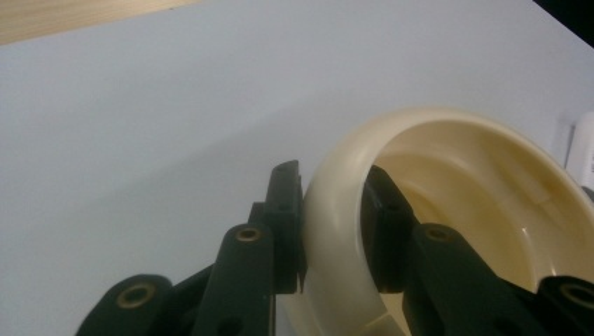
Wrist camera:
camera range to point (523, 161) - 9.8 cm
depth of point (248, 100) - 21.6 cm
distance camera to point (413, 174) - 14.2 cm
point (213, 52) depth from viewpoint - 22.9 cm
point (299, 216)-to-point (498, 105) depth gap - 18.9 cm
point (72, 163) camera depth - 17.0 cm
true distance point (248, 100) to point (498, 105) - 22.0 cm
